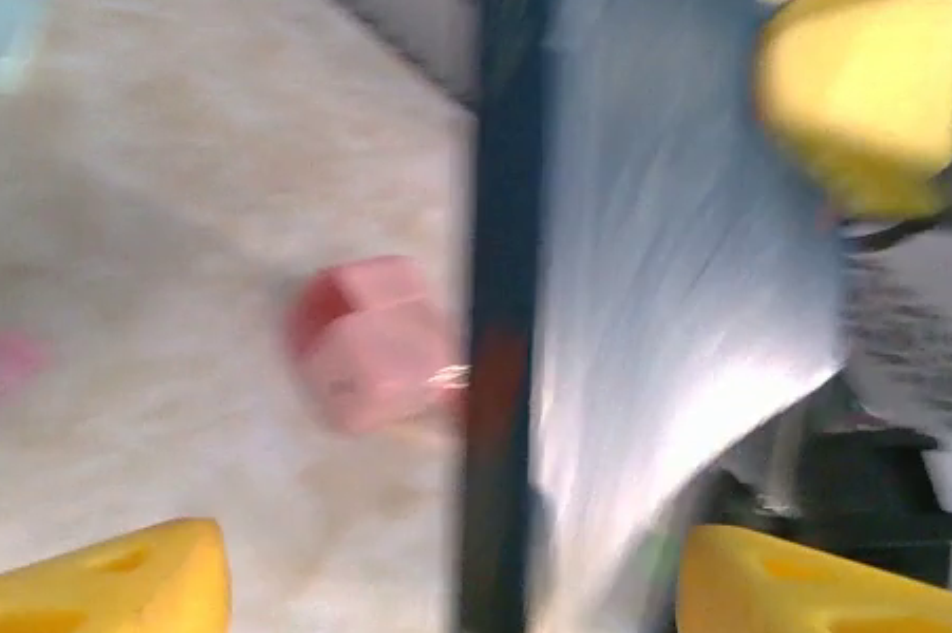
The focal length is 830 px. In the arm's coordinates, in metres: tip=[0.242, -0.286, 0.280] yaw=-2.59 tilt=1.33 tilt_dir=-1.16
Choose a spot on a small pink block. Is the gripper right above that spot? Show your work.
Small pink block: pixel (364, 347)
Spot straight below the gripper: (453, 565)
Offset right in the image ≈ 0.069 m (measured in the arm's xy plane; from this camera angle, the point appears left of the landing spot)
Offset up in the image ≈ 0.225 m
Image right, in the arm's axes = (cos(yaw), sin(yaw)) = (cos(-2.59), sin(-2.59)) = (-0.852, -0.524)
Image up, in the arm's axes = (-sin(yaw), cos(yaw)) = (0.524, -0.852)
Move = offset right × image right + offset up × image up = 0.069 × (-0.852, -0.524) + 0.225 × (0.524, -0.852) = (0.059, -0.228) m
Goal = tip + move = (0.242, -0.286) + (0.059, -0.228) = (0.301, -0.514) m
Distance to move = √(0.059² + (-0.228)²) = 0.236 m
Lined up (within 0.02 m)? 0.236 ≥ 0.02, so no
